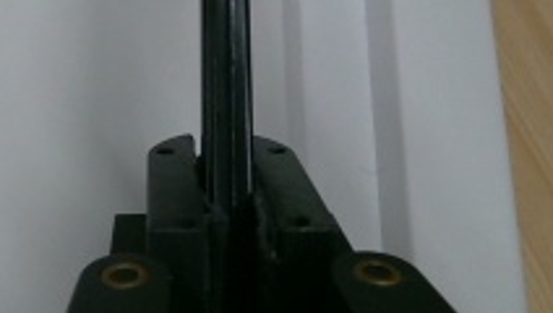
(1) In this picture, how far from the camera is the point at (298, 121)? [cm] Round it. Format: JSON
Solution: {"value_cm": 15}
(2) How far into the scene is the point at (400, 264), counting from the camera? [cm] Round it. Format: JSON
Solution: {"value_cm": 8}
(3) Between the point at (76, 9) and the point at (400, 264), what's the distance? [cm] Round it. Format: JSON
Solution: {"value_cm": 9}
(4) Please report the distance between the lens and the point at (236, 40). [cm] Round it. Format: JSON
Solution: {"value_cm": 9}
